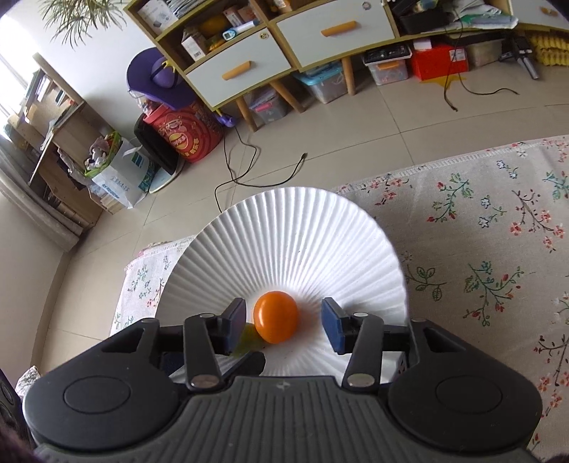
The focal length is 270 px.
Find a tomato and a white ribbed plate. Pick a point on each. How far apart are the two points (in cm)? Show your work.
Tomato: at (275, 312), depth ~ 17.3 cm
White ribbed plate: at (307, 243), depth ~ 19.8 cm
Gap in the image plane ~ 5.1 cm
Depth gap = 19.8 - 17.3 = 2.5 cm
Total distance = sqrt(gap in the image plane**2 + depth gap**2) = sqrt(5.1**2 + 2.5**2) = 5.7 cm
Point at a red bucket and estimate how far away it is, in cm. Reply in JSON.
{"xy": [190, 129], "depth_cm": 107.3}
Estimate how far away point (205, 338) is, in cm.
7.8
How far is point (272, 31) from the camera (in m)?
0.664
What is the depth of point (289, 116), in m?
1.000
